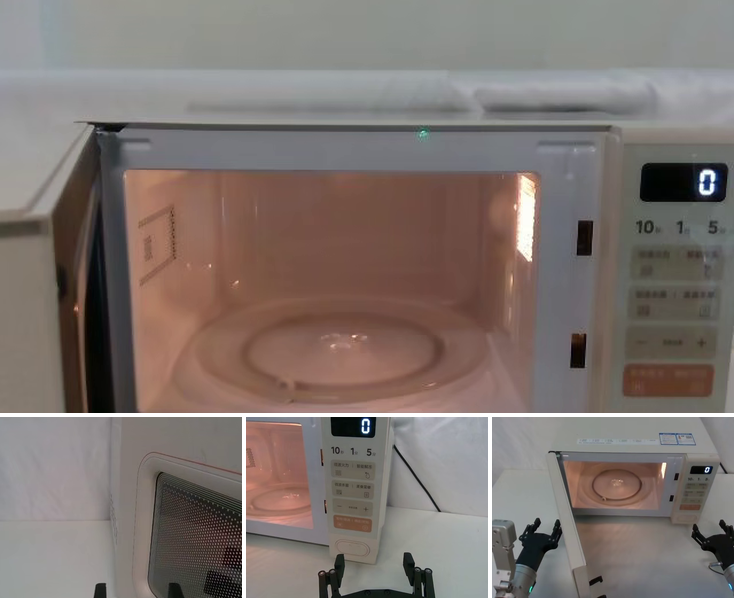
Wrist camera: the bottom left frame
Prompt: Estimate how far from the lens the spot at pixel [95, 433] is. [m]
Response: 0.503 m

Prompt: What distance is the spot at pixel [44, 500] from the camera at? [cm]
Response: 54.9 cm

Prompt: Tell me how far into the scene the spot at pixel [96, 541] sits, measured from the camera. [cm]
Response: 47.8 cm

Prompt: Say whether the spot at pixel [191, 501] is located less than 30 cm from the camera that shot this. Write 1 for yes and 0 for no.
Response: 1

